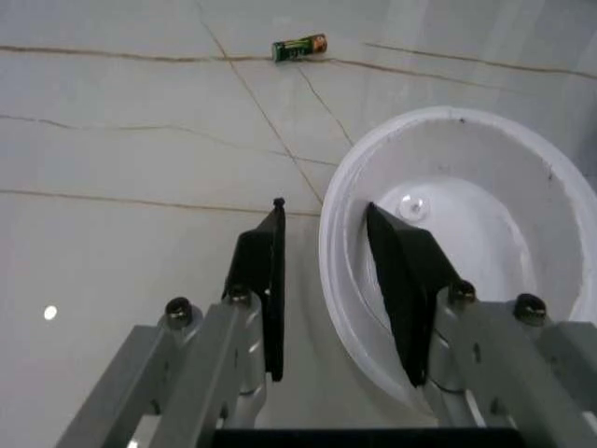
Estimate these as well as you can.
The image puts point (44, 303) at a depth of 0.108 metres.
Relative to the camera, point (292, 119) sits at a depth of 0.180 metres.
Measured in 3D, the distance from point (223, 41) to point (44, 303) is 0.172 metres.
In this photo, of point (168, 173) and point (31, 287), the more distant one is point (168, 173).
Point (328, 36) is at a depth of 0.243 metres.
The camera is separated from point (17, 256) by 0.117 metres.
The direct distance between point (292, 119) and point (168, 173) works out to 0.074 metres.
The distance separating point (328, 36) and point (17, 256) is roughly 0.223 metres.
